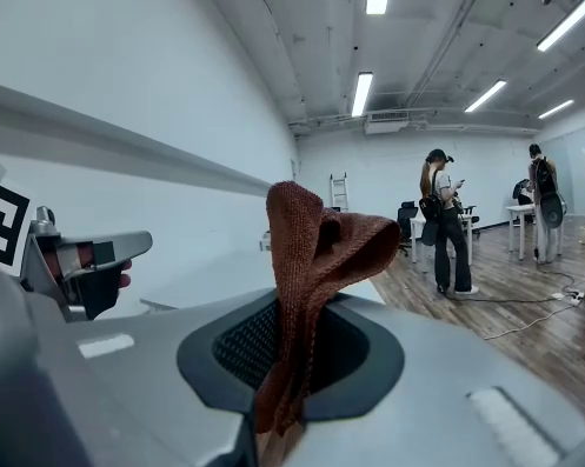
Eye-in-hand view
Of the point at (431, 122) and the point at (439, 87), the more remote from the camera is the point at (431, 122).
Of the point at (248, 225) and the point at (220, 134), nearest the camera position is the point at (220, 134).
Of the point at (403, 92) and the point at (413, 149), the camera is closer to the point at (403, 92).
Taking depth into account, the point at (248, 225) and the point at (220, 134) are 1.00 m apart.
